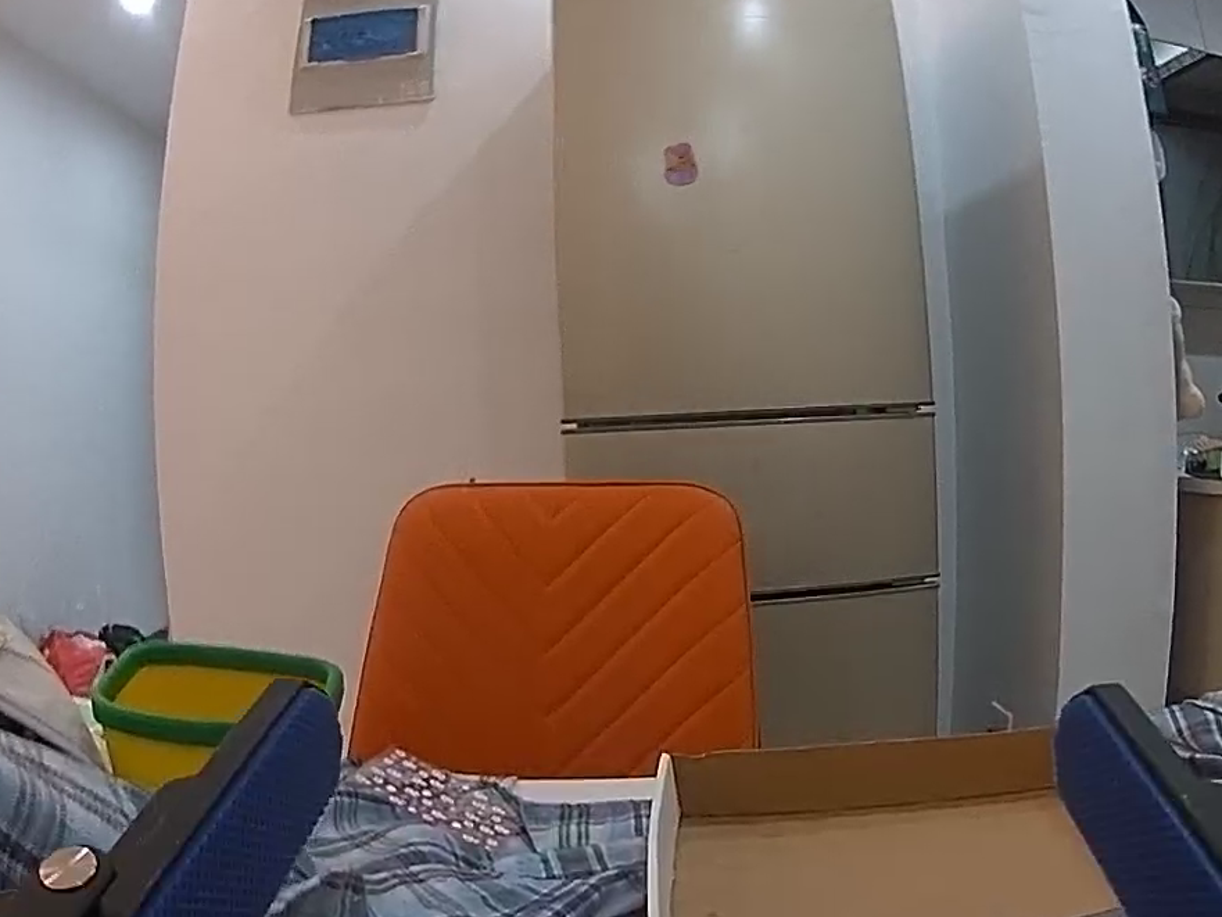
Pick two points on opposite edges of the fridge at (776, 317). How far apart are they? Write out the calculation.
Actual span ≈ 51.0 cm
Endpoints: (560, 326), (926, 311)
Apparent span = √((926 − 560)² + (326 − 311)²) = 366 px
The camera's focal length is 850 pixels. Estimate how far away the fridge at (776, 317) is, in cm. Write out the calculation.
Distance from the camera = focal length × actual span / apparent span = 850 × 51.0 / 366 = 118.4 cm
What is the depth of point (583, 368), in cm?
112.7
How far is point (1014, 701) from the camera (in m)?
1.425
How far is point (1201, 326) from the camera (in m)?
1.737
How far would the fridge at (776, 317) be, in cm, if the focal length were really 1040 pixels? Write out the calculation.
Distance from the camera = focal length × actual span / apparent span = 1040 × 51.0 / 366 = 144.9 cm
